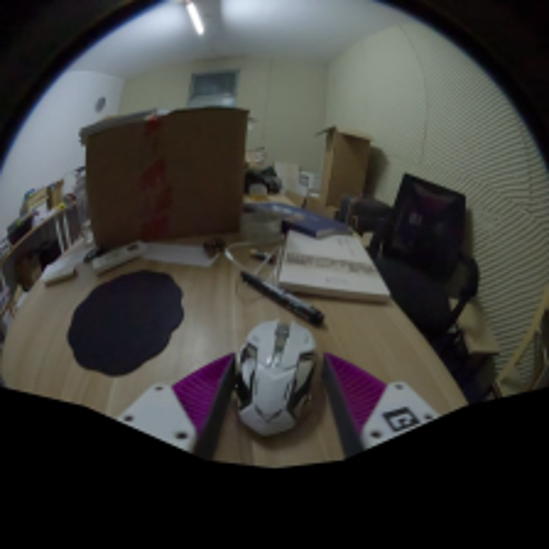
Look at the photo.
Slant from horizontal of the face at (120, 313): 0 deg
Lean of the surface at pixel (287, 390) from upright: 55 deg
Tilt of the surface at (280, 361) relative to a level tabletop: 3 deg
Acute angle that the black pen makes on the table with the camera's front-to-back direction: 49 deg
